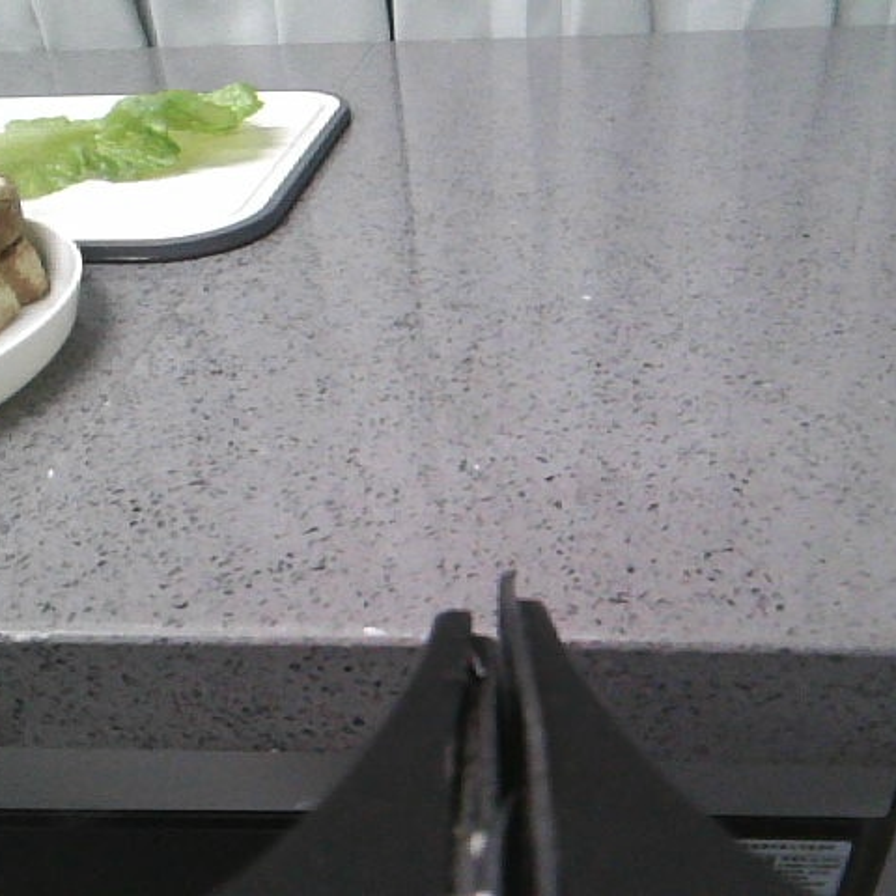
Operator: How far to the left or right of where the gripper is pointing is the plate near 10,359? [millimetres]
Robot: 138 mm left.
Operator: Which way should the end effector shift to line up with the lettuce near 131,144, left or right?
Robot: Left.
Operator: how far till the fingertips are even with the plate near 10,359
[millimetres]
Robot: About 158 mm.
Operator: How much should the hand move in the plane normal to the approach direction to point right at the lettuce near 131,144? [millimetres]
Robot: 170 mm left, then 42 mm up.
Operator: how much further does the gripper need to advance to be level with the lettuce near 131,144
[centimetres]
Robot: About 36.1 cm.
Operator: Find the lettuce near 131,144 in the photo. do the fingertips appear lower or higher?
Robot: Lower.
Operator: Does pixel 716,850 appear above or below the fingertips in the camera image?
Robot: Below.
